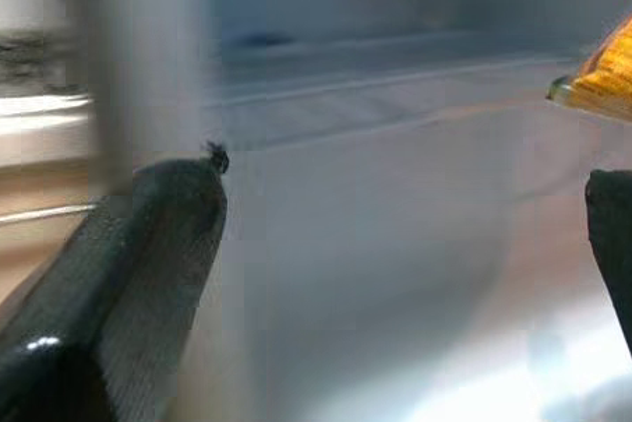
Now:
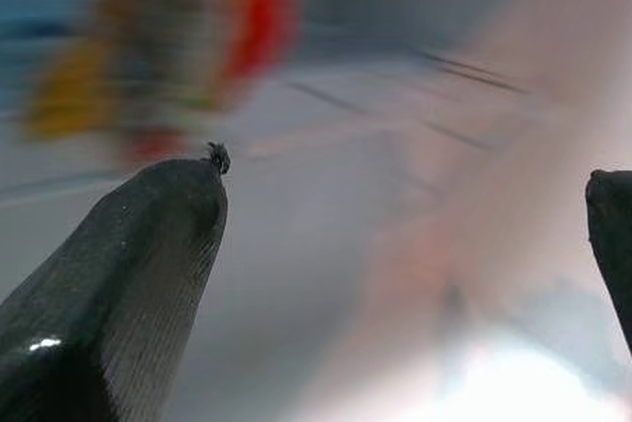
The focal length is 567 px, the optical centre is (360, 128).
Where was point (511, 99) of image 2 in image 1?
hidden
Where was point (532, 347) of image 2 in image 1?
out of view
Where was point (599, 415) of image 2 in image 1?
out of view
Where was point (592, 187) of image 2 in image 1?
on the gripper
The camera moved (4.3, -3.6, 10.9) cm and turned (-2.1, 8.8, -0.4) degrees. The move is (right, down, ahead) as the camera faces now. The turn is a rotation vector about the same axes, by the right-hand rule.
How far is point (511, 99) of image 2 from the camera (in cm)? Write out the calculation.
Same point in image 1: hidden, so can't triangulate
Depth ≈ 36.6 cm
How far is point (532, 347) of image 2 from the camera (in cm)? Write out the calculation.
Same point in image 1: out of view, so can't triangulate
Depth ≈ 37.9 cm
